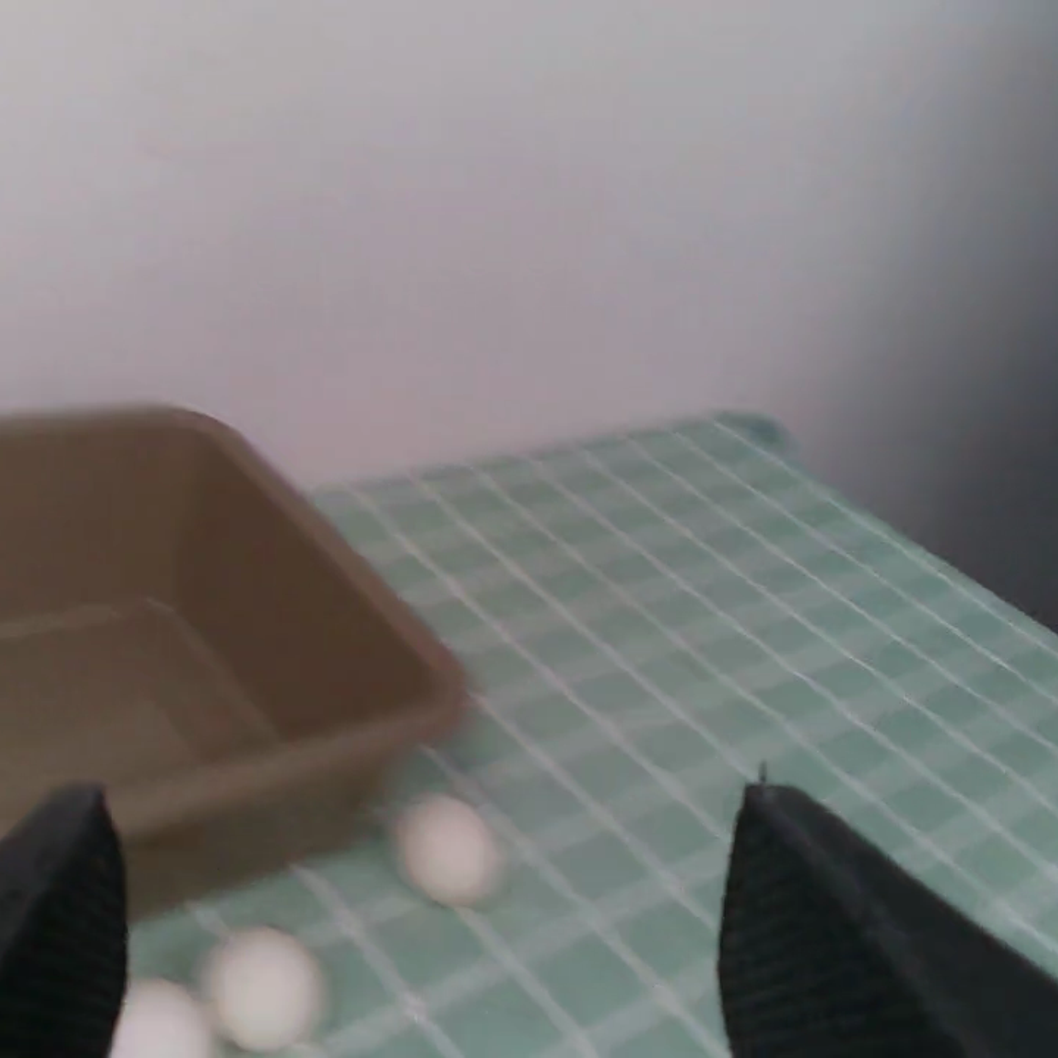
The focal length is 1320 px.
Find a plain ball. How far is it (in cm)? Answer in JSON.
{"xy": [259, 982], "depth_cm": 43.6}
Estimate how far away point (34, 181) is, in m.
0.552
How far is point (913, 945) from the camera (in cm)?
8.6
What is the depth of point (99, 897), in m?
0.108
